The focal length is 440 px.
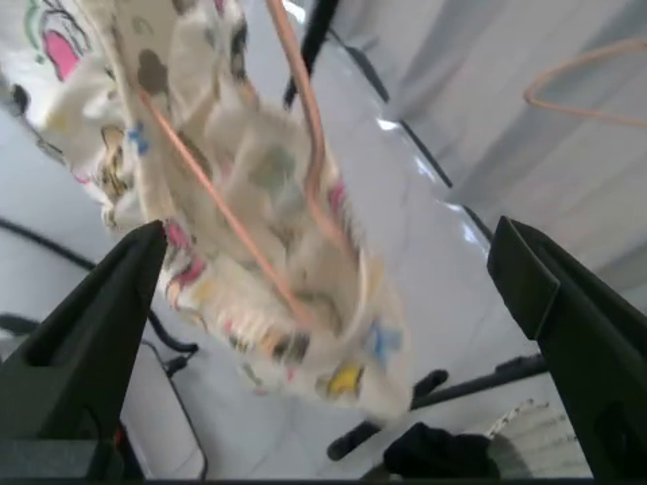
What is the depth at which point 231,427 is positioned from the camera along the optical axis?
1019 mm

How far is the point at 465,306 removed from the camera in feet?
4.597

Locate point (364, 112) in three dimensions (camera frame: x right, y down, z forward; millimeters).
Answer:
(152, -492, 1670)

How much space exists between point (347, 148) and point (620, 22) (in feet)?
2.663

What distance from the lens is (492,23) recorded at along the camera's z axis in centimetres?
132.1

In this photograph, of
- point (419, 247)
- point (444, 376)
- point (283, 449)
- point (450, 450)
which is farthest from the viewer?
point (419, 247)

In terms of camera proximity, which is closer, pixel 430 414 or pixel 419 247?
pixel 430 414

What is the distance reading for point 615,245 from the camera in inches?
49.18

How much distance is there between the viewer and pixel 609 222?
4.192ft

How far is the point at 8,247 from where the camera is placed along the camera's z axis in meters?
1.014

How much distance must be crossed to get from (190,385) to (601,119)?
1.254 meters

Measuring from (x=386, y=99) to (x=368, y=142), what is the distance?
220 millimetres

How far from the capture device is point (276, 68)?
1.631 metres

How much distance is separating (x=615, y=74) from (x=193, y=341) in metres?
1.241

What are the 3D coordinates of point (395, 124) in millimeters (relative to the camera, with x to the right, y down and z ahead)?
(268, -445, 1672)

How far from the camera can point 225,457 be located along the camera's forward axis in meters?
0.988

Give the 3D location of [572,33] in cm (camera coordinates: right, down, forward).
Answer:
(63.6, -53.8, 115.6)

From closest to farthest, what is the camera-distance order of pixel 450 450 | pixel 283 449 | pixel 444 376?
pixel 450 450 < pixel 283 449 < pixel 444 376

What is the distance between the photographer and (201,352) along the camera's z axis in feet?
3.518

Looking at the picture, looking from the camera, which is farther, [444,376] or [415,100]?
[415,100]

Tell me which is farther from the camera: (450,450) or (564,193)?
(564,193)

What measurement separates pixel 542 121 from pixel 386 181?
499mm

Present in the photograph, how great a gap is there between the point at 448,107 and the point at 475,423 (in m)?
1.026
